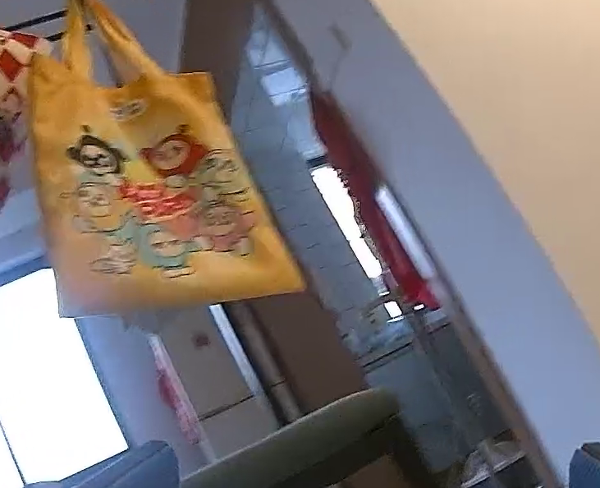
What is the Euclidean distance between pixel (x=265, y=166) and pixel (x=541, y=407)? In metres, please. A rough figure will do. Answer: 2.2
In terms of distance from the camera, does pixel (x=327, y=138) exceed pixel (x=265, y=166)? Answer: no
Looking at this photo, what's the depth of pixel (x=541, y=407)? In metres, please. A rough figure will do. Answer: 1.2
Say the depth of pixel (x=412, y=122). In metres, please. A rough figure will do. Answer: 1.3
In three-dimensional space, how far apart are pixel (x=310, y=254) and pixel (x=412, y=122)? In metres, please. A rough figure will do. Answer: 1.7
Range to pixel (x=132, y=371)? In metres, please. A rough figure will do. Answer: 3.2
